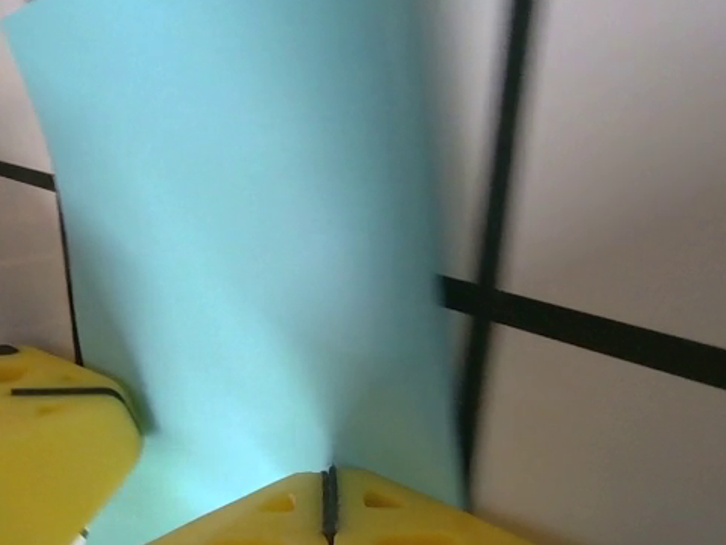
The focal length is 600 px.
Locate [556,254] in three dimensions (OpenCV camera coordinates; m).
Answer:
(0.021, -0.002, 0.066)

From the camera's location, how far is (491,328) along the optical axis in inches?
2.87

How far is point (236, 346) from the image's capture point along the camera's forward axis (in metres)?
0.10

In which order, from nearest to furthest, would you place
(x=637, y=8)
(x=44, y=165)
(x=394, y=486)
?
(x=637, y=8), (x=394, y=486), (x=44, y=165)

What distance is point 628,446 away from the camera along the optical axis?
6.6 cm

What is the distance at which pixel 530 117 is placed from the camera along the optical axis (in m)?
0.07

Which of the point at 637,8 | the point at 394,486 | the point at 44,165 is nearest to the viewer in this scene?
the point at 637,8

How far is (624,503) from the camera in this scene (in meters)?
0.07

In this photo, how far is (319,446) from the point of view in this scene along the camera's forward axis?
0.313ft

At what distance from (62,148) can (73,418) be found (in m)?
0.06

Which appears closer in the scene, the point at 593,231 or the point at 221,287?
the point at 593,231

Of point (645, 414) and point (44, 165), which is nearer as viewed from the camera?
point (645, 414)

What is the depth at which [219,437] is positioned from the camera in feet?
0.36

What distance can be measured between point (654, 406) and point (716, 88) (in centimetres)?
3.2

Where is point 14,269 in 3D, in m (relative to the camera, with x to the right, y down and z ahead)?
(-0.092, -0.001, 0.151)

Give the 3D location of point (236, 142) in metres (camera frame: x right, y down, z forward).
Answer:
(-0.020, -0.020, 0.091)

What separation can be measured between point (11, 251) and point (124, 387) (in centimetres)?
5.3

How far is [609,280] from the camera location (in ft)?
0.21

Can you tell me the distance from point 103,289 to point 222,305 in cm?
3.9

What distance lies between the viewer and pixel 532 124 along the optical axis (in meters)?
0.07

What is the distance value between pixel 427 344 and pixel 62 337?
0.10m

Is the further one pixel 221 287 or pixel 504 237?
pixel 221 287

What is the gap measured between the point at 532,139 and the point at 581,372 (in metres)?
0.03
